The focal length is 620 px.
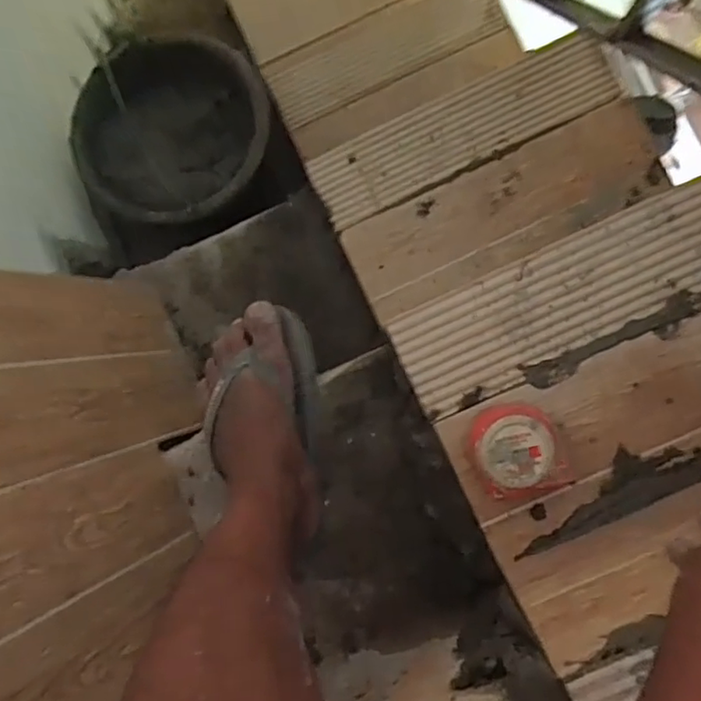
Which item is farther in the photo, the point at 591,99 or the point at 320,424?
the point at 591,99

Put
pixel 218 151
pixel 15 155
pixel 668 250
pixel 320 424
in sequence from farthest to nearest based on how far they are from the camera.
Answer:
pixel 218 151, pixel 15 155, pixel 320 424, pixel 668 250

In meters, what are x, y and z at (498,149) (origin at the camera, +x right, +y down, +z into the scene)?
(0.186, -0.253, 0.788)

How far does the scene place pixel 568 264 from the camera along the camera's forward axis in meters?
0.548

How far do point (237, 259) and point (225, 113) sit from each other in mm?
262

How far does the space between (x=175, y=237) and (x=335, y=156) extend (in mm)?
438

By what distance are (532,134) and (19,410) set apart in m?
0.654

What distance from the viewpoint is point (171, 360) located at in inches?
30.16

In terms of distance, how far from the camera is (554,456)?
0.508 m

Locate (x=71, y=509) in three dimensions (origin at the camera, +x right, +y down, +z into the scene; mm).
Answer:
(-229, 130, 511)

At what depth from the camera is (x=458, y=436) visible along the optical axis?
0.555 meters

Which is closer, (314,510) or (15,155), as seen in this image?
(314,510)

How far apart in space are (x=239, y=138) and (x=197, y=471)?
557mm

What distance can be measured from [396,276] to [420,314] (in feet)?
0.752

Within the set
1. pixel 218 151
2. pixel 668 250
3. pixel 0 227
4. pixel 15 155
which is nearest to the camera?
pixel 668 250

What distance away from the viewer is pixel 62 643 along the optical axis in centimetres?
45.0

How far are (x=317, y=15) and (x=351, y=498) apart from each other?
94.6 centimetres

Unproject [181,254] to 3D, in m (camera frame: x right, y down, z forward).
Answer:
(-0.229, -0.131, 0.849)

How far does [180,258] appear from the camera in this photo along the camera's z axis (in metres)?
0.848

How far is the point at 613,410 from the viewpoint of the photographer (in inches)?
21.69

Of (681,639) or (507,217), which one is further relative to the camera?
(507,217)

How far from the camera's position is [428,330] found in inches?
22.02

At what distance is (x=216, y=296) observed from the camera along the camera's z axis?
870mm
